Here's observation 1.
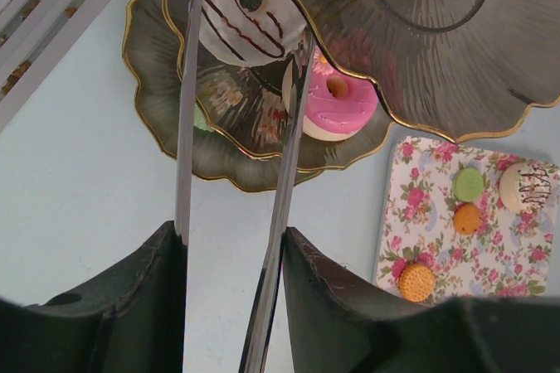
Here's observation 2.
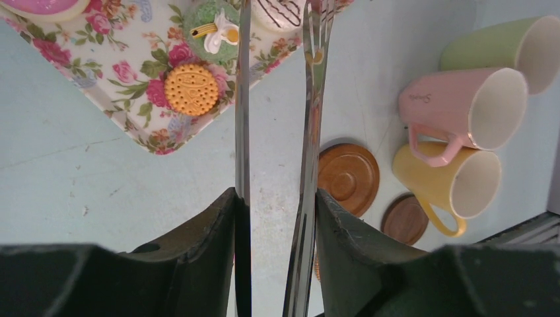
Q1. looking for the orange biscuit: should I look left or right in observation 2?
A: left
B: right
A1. A

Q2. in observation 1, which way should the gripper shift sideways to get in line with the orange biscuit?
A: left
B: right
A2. B

